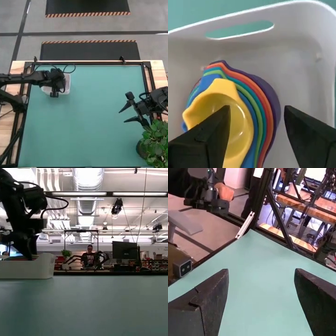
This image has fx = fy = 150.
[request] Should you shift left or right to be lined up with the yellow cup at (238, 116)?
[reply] left
